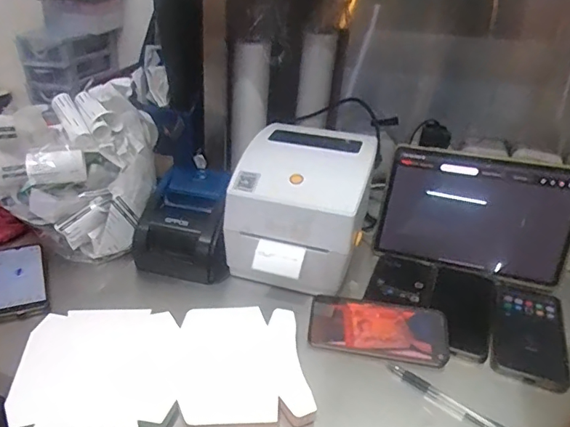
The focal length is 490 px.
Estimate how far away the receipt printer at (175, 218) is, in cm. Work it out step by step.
Endpoints: (180, 167), (180, 279)
True size ≈ 17.1 cm
Size in the image = 279 − 167 = 112 px
Distance = focal length × true size ÷ size in the image = 490 × 17.1 ÷ 112 = 74.8 cm
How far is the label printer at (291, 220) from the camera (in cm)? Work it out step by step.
Endpoints: (309, 128), (280, 288)
True size ≈ 23.2 cm
Size in the image = √((309 − 280)² + (288 − 128)²) = 163 px
Distance = focal length × true size ÷ size in the image = 490 × 23.2 ÷ 163 = 69.7 cm
